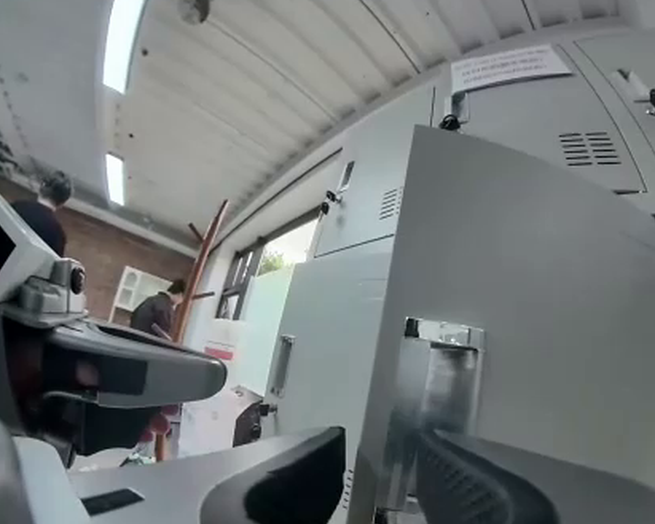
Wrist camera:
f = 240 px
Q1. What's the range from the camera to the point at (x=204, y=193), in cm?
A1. 315.2 cm

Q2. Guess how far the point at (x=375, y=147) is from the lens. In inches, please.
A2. 22.0 in

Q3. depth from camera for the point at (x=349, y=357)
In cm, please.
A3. 32.2 cm

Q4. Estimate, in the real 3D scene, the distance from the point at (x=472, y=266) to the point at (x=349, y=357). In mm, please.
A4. 253 mm

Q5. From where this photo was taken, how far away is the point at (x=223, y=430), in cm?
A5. 139.4 cm

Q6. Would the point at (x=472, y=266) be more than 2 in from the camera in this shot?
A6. yep

